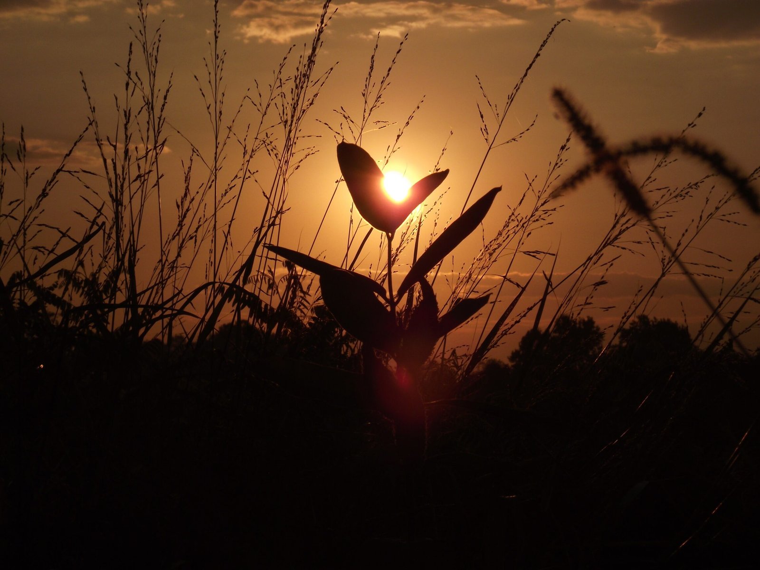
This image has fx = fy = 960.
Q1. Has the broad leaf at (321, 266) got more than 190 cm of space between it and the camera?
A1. nope

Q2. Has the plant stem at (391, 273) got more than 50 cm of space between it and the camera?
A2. yep

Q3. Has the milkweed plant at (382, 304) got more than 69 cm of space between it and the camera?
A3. yep

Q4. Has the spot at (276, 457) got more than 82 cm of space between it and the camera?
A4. yep

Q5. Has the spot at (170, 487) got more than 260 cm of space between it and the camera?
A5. nope

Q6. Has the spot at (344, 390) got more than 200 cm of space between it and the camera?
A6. nope

